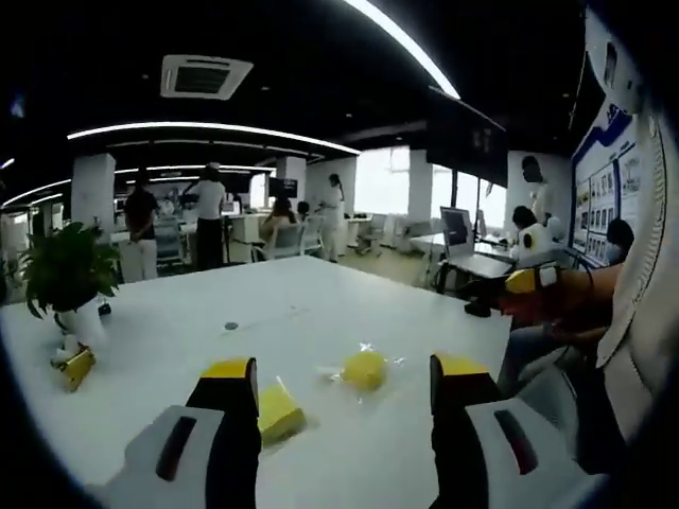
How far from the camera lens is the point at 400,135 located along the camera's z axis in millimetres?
4299

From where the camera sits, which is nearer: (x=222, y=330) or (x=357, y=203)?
(x=222, y=330)

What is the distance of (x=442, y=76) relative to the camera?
64.86 inches

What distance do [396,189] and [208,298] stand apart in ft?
17.00

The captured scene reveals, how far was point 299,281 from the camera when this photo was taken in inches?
36.99

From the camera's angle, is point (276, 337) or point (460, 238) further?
point (460, 238)

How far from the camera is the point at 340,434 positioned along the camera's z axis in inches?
10.26

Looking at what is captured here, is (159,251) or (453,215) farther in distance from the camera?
(159,251)

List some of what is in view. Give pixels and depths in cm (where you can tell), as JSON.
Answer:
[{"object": "squarish block", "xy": [279, 413], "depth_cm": 25.4}, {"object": "rounder block", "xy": [364, 370], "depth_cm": 38.0}, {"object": "potted plant", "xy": [69, 274]}, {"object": "white table", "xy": [318, 297], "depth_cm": 78.5}]

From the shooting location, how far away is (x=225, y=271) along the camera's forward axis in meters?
0.99

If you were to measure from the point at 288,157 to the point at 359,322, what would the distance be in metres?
6.39

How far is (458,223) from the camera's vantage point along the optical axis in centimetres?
98.5

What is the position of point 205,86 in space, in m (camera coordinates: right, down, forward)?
(-1.584, -1.925, 1.644)

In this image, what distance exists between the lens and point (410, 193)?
5013mm

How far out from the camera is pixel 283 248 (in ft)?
8.48

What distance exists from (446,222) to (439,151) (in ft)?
1.03

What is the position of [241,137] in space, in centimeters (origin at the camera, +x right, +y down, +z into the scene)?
(-255.5, -292.9, 463.6)

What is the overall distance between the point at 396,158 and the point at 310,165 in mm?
2917
